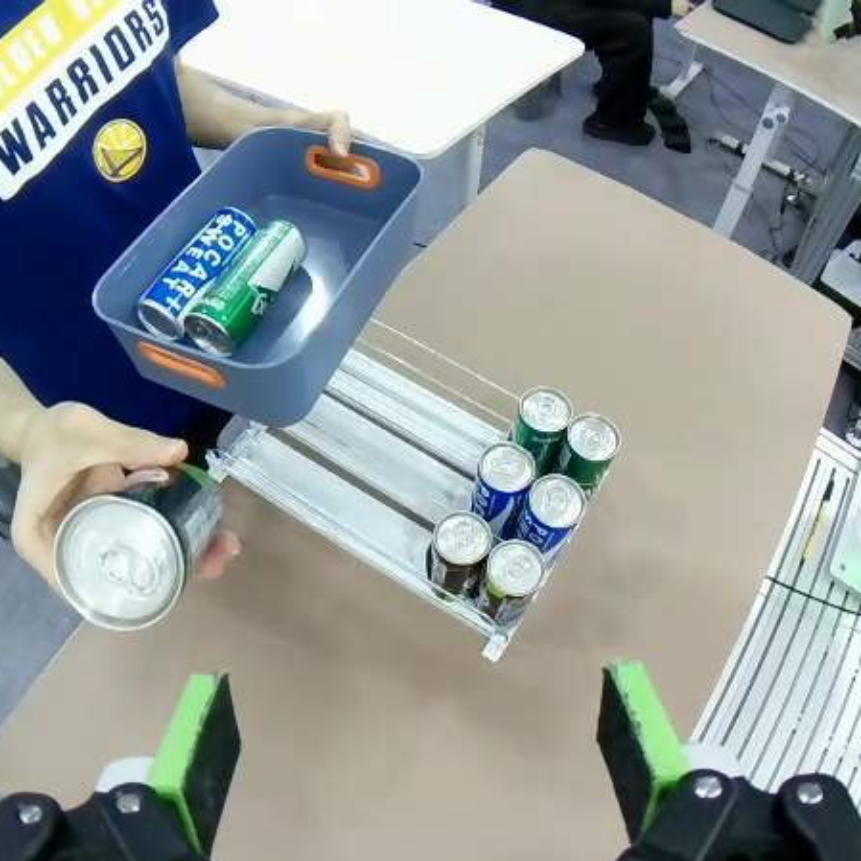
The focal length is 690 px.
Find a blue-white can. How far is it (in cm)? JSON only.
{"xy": [507, 465], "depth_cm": 62.1}
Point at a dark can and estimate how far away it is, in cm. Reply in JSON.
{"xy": [461, 545], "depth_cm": 60.3}
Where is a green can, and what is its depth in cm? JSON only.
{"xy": [231, 307], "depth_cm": 54.3}
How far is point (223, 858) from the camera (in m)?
0.57
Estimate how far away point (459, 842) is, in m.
0.59
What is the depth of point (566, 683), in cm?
66.9
